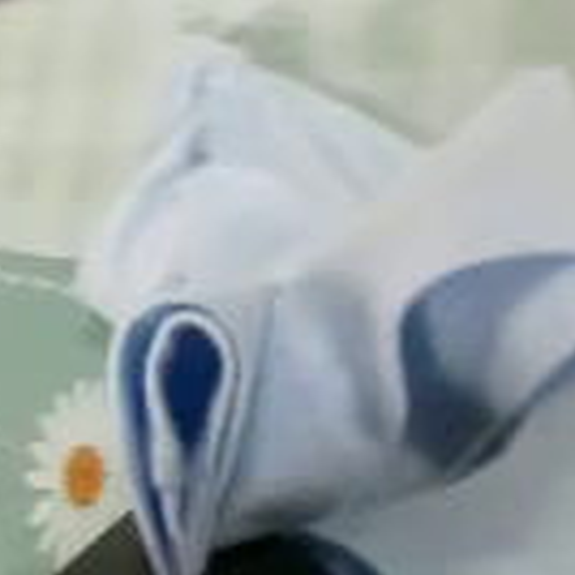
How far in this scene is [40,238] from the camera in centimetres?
67.0

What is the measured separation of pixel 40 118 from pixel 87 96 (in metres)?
0.053

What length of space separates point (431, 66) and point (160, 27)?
0.697 ft

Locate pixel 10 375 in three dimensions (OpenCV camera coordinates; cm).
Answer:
(-19.2, 6.1, 66.7)

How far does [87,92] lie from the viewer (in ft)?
2.176

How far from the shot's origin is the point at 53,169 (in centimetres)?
67.5

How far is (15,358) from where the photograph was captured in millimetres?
667

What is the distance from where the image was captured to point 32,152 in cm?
69.6

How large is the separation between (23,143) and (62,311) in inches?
5.61

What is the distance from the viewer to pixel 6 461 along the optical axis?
2.141 feet

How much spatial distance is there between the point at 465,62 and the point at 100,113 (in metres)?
0.271

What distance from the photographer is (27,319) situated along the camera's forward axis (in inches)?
26.20

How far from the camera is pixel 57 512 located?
23.89 inches

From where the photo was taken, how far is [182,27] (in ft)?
2.003

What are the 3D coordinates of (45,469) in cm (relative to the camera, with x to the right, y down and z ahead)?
(-15.7, 11.9, 62.4)

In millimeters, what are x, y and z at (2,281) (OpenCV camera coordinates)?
(-205, -5, 692)

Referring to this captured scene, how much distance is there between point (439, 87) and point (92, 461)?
0.302 metres
